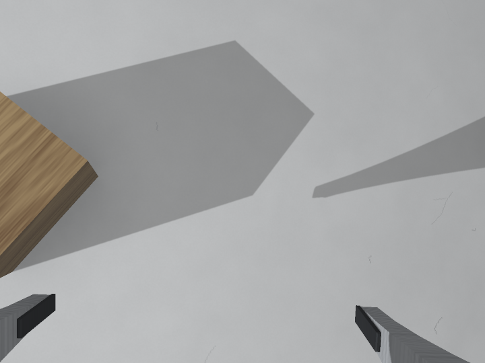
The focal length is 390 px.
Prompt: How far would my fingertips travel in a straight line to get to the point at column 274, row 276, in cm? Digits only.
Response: 9.7

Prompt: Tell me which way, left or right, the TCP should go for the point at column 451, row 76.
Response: right

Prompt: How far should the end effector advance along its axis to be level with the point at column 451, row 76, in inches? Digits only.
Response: 5.8

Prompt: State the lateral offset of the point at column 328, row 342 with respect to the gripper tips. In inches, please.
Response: right: 2.4

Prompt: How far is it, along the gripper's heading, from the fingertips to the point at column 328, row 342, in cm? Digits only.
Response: 9.4

